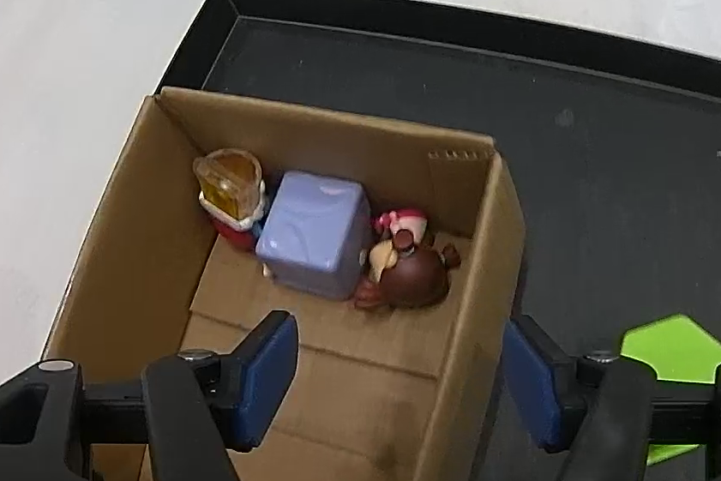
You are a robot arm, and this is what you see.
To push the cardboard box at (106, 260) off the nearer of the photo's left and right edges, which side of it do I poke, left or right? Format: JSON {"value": "right"}
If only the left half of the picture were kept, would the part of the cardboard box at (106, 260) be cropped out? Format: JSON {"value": "no"}
